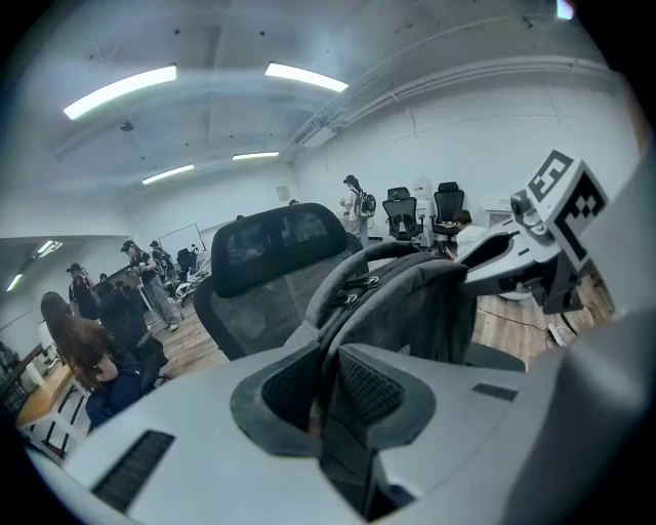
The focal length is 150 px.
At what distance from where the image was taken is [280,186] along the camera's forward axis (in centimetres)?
481.7

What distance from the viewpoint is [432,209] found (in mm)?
2357

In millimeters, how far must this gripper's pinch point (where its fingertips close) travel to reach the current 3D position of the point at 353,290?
38

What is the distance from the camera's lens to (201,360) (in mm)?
1217

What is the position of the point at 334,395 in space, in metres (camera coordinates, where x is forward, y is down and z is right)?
(0.097, 0.101, 0.006)

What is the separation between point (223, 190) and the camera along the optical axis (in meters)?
3.943

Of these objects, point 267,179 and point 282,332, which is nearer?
point 282,332

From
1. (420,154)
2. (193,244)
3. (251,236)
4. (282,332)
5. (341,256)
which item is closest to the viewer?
(251,236)

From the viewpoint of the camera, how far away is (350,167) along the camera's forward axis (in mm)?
3358

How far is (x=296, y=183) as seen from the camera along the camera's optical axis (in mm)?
5119

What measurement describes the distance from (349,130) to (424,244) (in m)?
3.085

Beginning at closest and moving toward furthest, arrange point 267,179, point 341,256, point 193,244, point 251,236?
1. point 251,236
2. point 341,256
3. point 193,244
4. point 267,179

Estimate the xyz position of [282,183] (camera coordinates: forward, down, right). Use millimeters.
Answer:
(4855, -2775, -1528)

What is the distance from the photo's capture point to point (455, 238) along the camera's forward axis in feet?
6.673

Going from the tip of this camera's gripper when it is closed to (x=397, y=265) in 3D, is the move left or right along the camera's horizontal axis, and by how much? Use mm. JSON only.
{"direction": "right", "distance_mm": 57}

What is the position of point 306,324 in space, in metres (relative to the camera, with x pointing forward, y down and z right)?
(0.121, 0.050, -0.016)

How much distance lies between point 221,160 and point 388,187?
176.25 inches

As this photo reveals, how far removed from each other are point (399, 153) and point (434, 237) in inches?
68.87

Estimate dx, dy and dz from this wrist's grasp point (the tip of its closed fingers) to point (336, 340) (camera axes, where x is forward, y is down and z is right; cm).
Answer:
(-0.9, 0.1, -0.1)

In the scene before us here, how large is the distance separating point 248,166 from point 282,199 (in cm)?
155.4

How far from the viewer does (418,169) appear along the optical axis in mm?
2334

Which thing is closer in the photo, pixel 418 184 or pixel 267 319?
pixel 267 319

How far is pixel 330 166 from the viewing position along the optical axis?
147.72 inches

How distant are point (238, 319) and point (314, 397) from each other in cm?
33.2

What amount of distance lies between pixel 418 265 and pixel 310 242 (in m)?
0.313

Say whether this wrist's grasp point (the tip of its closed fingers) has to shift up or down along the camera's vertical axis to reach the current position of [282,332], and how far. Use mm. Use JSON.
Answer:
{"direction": "down", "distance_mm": 135}

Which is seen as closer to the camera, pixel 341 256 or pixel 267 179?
pixel 341 256
